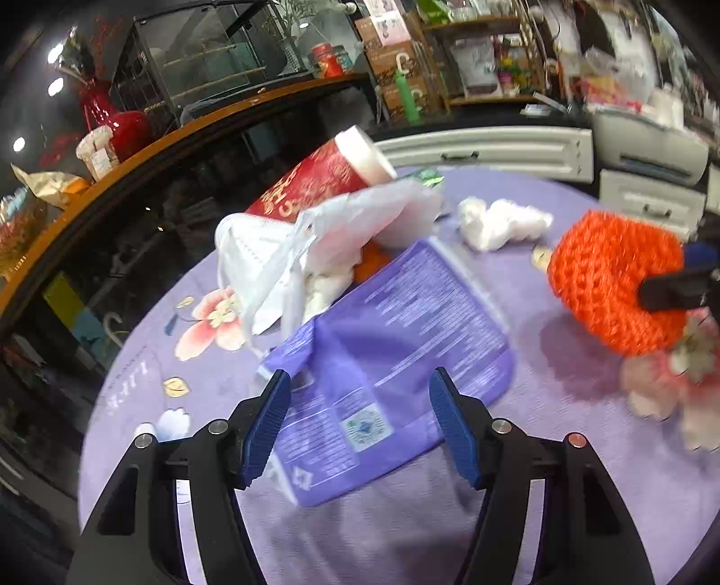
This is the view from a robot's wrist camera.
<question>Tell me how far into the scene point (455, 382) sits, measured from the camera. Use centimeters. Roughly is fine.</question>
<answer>14 cm.</answer>
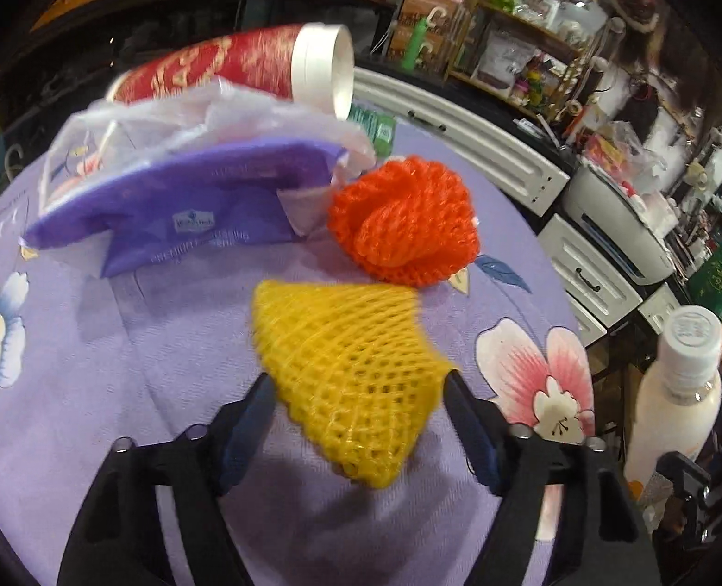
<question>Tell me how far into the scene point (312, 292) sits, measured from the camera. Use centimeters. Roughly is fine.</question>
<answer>14 cm.</answer>
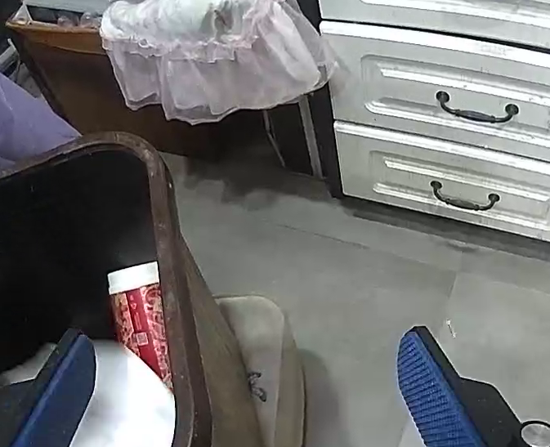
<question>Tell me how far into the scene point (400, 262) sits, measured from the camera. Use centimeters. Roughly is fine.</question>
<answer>87 cm.</answer>
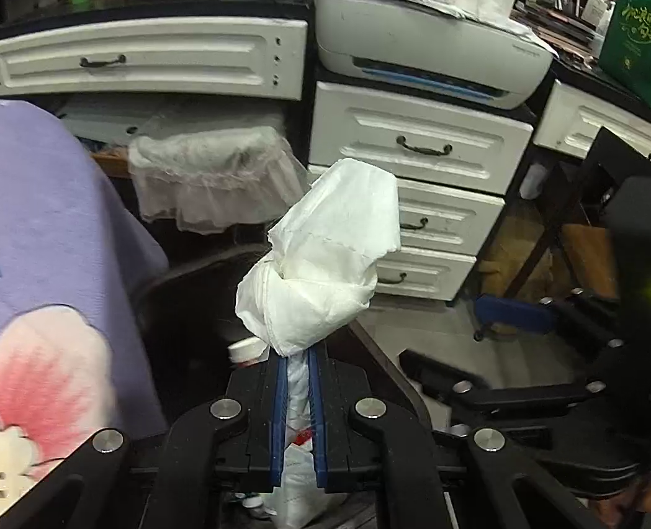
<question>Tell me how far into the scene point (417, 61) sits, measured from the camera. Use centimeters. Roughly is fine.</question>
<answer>54 cm.</answer>
